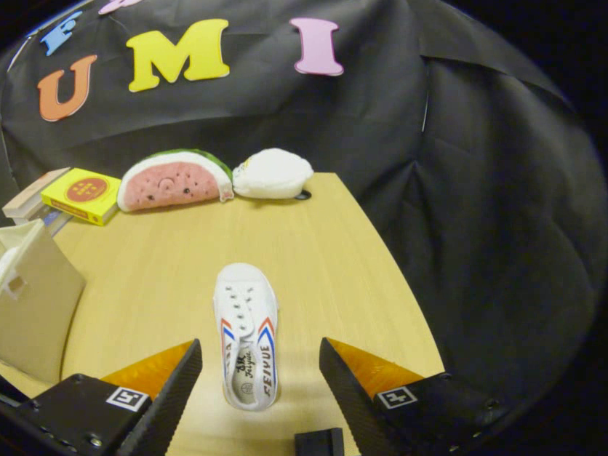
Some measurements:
What's the camera's distance to the spot at pixel (x=363, y=284)? Answer: Close to 35.3 cm.
Between the white canvas shoe near (x=247, y=334) and the white plush near (x=273, y=173), what's closest to the camera? Answer: The closer one is the white canvas shoe.
What depth would a depth sensor at the camera report for the yellow box near (x=81, y=194)? Answer: Approximately 41.4 cm.
What's the 3D distance the spot at pixel (x=348, y=72) to the watermelon-slice plush near (x=174, y=180)? Answer: Roughly 70.5 cm.
Estimate how far the white canvas shoe near (x=247, y=334) lies from the wooden table near (x=326, y=265) in the physical scene. Answer: approx 19.5 cm
how far away is the wooden table near (x=326, y=265) from the camera in this shot Answer: Around 38.5 cm.
